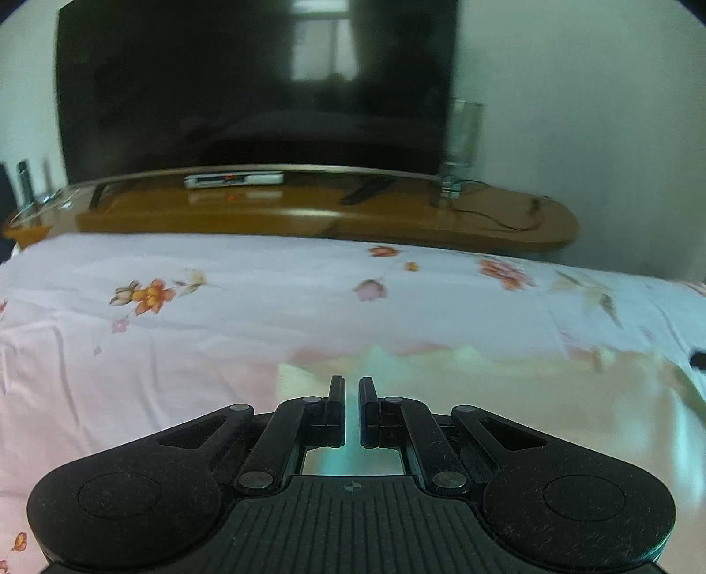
| more distant: the television @ x=251, y=84 or the pale pink cotton sheet @ x=220, y=335 | The television. |
| distance from the pale pink cotton sheet @ x=220, y=335 to the television @ x=251, y=84 | 27.2 inches. |
| the surface at x=238, y=219 depth from viewpoint | 28.2 inches. |
